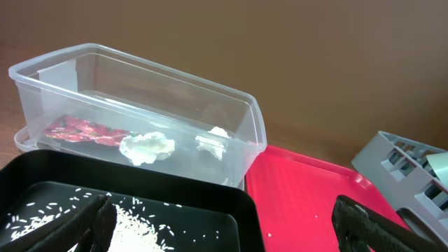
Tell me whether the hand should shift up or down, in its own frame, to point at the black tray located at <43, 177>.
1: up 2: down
2

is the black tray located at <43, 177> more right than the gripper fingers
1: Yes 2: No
2

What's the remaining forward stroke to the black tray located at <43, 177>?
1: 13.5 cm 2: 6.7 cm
1

